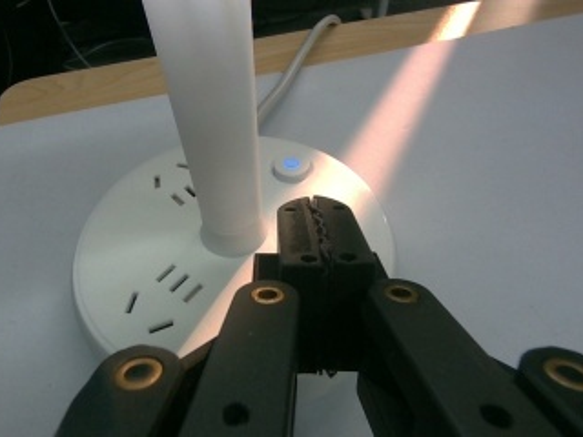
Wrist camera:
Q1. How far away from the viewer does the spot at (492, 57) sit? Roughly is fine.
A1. It's about 11 inches away.

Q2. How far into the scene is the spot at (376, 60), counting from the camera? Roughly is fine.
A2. Depth: 11 inches.

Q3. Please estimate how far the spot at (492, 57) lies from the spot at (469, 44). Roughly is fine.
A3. That's roughly 1 inch.

